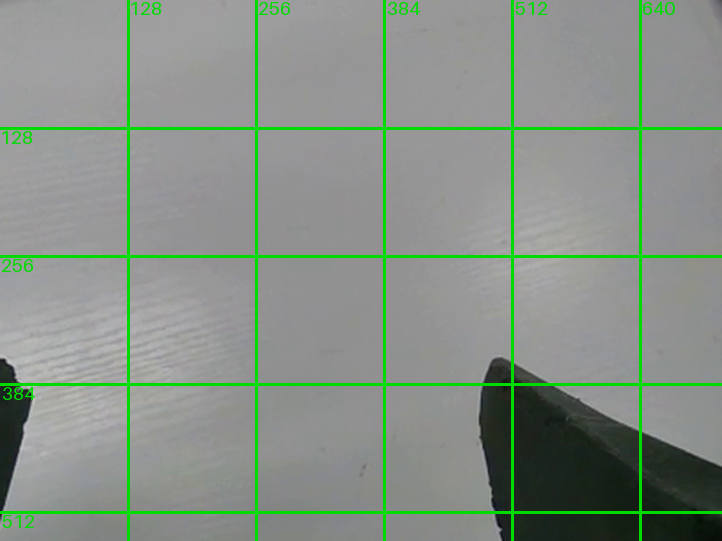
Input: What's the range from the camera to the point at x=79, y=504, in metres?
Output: 0.288 metres
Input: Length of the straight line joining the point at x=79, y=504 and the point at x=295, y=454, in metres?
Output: 0.088 metres
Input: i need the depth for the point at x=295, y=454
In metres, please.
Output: 0.316 metres
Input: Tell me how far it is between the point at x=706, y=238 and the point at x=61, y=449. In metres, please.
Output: 0.313 metres
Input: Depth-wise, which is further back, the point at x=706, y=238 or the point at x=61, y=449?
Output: the point at x=706, y=238
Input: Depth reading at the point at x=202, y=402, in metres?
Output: 0.310 metres
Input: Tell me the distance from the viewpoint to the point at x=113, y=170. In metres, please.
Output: 0.319 metres
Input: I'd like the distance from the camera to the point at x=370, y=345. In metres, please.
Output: 0.335 metres
